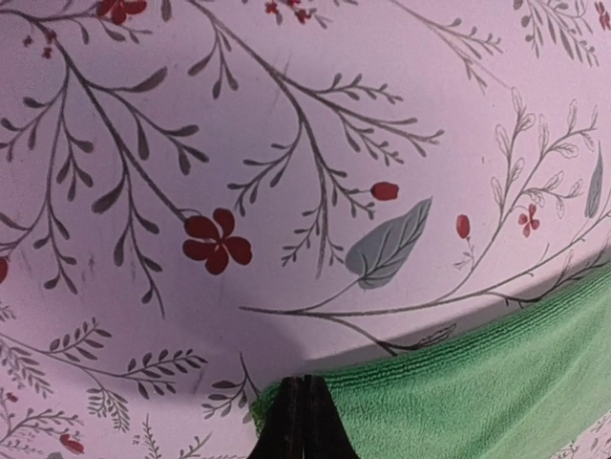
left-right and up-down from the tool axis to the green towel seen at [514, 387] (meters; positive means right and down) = 0.093, 0.025
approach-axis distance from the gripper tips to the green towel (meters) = 0.007
